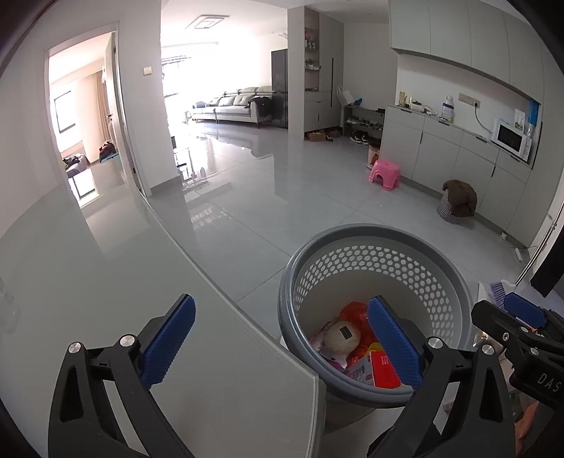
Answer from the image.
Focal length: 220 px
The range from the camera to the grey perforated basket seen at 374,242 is 1.1 ft.
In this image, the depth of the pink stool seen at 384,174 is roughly 6.4 ft.
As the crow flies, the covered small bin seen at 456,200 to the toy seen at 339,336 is 5.9 ft.
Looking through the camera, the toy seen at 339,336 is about 1.2 ft away.
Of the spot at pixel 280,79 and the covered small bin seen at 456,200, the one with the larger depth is the spot at pixel 280,79.
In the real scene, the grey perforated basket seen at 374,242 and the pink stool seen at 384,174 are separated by 6.4 ft, point to point.
